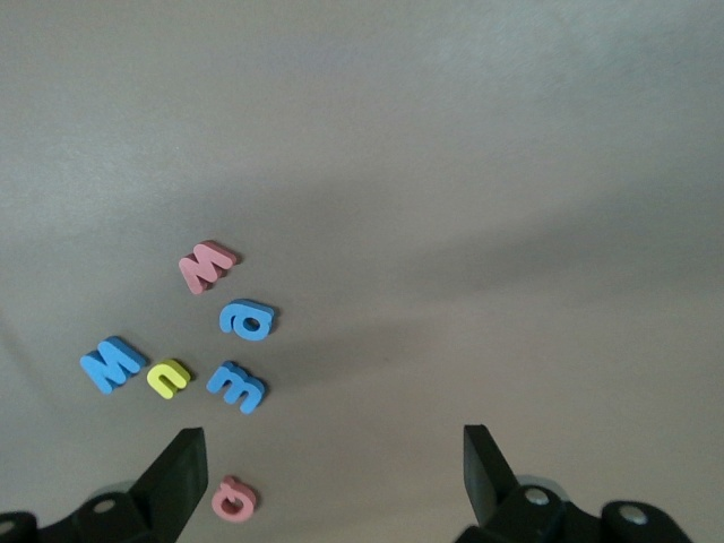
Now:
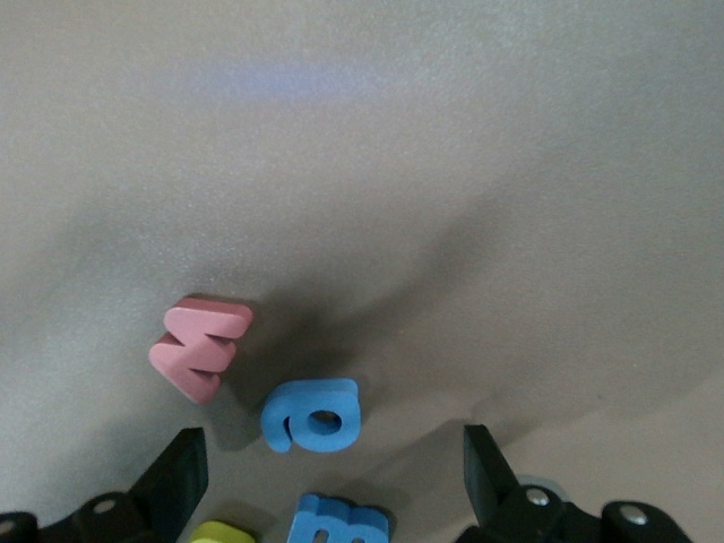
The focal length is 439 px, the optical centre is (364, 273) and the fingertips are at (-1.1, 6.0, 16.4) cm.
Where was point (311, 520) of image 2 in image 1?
[225, 373]
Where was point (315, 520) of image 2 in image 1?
[227, 374]
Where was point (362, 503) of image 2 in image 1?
[255, 375]
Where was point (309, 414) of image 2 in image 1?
[245, 318]
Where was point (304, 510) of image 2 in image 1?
[224, 367]
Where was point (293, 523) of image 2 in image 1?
[216, 372]
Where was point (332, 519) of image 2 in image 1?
[236, 376]
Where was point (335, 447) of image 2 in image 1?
[252, 339]
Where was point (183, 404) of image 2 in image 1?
[186, 291]
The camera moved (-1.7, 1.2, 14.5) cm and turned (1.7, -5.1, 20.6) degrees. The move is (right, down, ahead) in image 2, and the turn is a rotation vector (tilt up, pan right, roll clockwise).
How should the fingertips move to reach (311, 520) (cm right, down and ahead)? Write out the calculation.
Match in image 1: (225, 373)
Lens distortion: small
Corrected for the turn = (225, 373) rotated by (-1.7, 5.1, -20.6) degrees = (311, 420)
Parallax in y = 420 − 520 = -100 px
Pixels from centre = 420 − 273 = 147 px
Depth = (focal length × move down − pixels from centre × move ahead) / parallax = (439 × 1.2 − 147 × 14.5) / (-100) = (526.8 − 2131.5) / (-100) = -1604.7 / (-100) = 16.0 cm
Right of the camera = (x − centre x) × depth / focal length = (311 − 364) × 16.0 / 439 = -1.9 cm
Down from the camera = (y − centre y) × depth / focal length = (520 − 273) × 16.0 / 439 = 9.0 cm
Offset = (right, down, depth) − fingertips = (-1.9, 9.0, 16.0) − (-1.1, 6.0, 16.4) = (-0.8, 3.0, -0.4) cm
Between the fingers? no
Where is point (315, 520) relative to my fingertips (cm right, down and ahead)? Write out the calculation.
Match in image 1: (227, 374)
Lens distortion: small
Corrected for the turn = (227, 374) rotated by (-1.7, 5.1, -20.6) degrees = (313, 420)
Parallax in y = 420 − 520 = -100 px
Pixels from centre = 420 − 273 = 147 px
Depth = (focal length × move down − pixels from centre × move ahead) / parallax = (439 × 1.2 − 147 × 14.5) / (-100) = (526.8 − 2131.5) / (-100) = -1604.7 / (-100) = 16.0 cm
Right of the camera = (x − centre x) × depth / focal length = (315 − 364) × 16.0 / 439 = -1.8 cm
Down from the camera = (y − centre y) × depth / focal length = (520 − 273) × 16.0 / 439 = 9.0 cm
Offset = (right, down, depth) − fingertips = (-1.8, 9.0, 16.0) − (-1.1, 6.0, 16.4) = (-0.7, 3.0, -0.4) cm
Between the fingers? no
